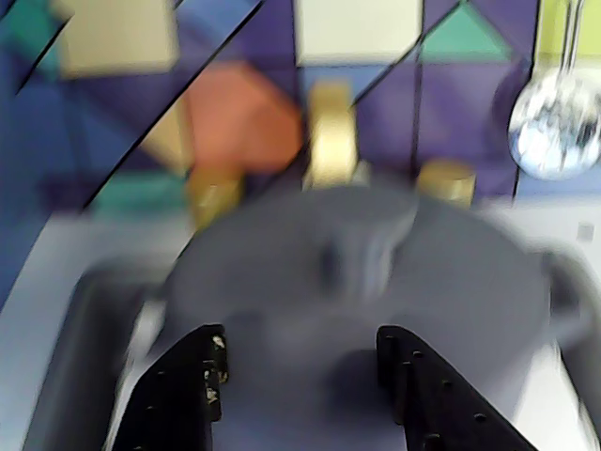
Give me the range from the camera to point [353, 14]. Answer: Around 29.8 cm.
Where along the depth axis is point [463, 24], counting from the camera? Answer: Close to 30.3 cm.
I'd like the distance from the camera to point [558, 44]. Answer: It's 30.9 cm away.
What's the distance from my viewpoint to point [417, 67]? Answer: About 31.4 cm.
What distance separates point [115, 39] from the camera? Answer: Estimated at 30.0 cm.
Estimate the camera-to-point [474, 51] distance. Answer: Estimated at 31.1 cm.
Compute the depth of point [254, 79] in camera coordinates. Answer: Its depth is about 31.4 cm.
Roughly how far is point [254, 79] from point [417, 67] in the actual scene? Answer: They're about 8.4 cm apart.
